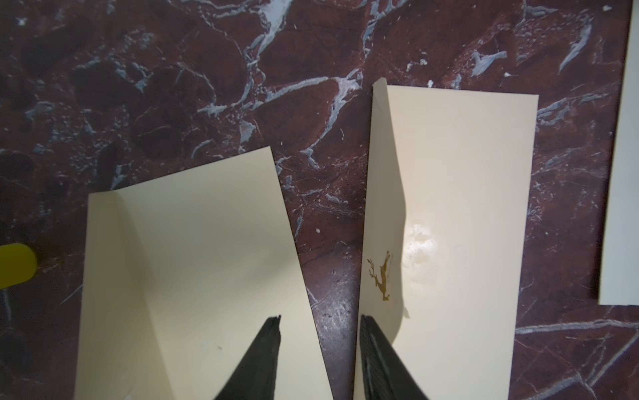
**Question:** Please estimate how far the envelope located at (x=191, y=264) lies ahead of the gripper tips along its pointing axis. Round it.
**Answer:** 6 centimeters.

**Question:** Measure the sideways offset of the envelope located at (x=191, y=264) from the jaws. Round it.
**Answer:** 9 centimeters left.

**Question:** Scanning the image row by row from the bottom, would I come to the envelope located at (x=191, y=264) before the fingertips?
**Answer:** No.

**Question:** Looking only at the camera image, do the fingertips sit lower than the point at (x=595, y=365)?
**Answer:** No.

